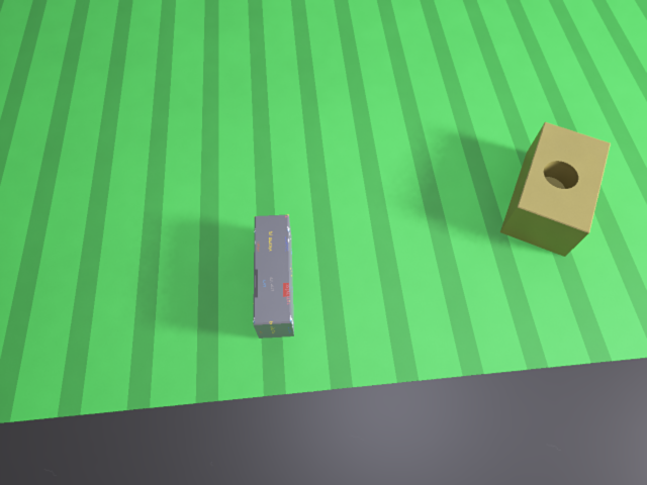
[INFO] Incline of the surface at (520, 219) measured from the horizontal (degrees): 90
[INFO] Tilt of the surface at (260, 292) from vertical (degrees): 89
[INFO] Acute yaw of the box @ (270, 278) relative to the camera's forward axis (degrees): 3
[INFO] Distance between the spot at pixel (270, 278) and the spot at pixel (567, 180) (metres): 0.19
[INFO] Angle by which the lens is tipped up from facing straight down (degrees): 27
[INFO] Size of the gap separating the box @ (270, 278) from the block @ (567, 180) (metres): 0.13
